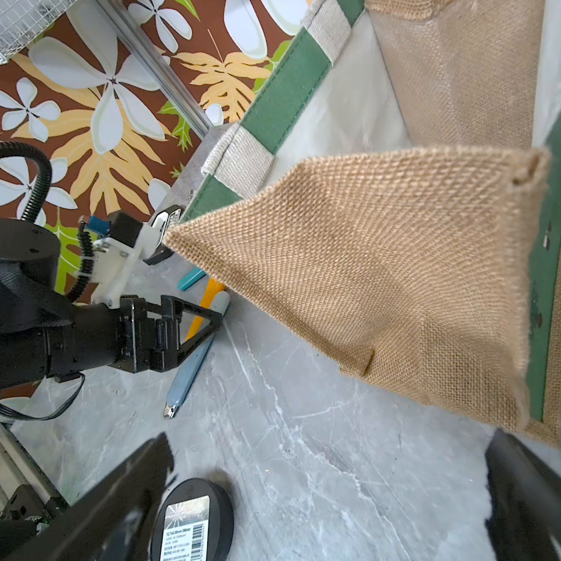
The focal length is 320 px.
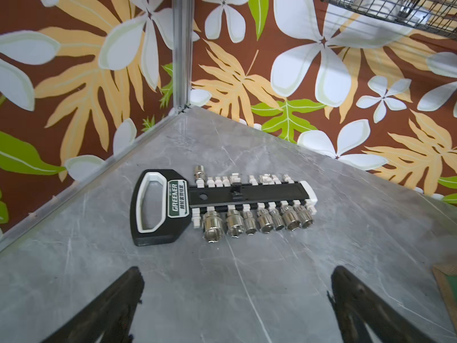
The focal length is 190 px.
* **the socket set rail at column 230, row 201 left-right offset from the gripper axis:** 0.01 metres left.
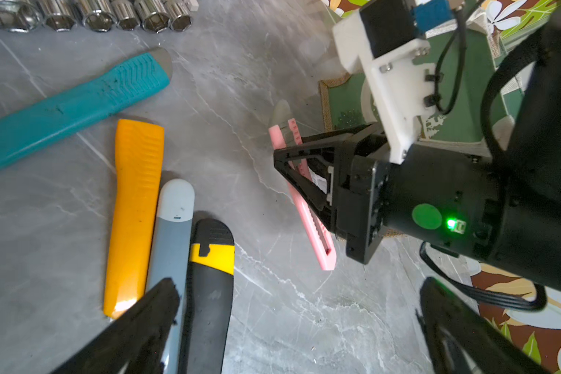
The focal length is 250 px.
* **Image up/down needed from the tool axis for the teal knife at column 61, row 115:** Up.
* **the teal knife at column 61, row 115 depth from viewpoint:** 0.18 metres.
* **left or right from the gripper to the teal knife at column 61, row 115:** Left.
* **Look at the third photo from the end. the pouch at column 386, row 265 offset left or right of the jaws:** 0.04 metres right.
